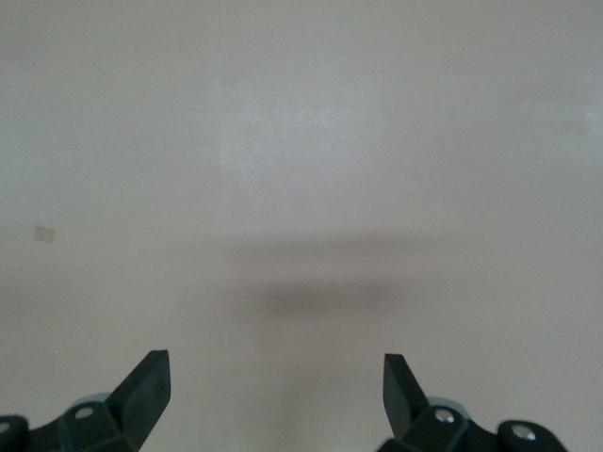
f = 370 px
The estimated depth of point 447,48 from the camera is 52.6 centimetres.
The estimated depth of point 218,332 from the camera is 58.0 centimetres.
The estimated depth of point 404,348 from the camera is 58.3 centimetres.
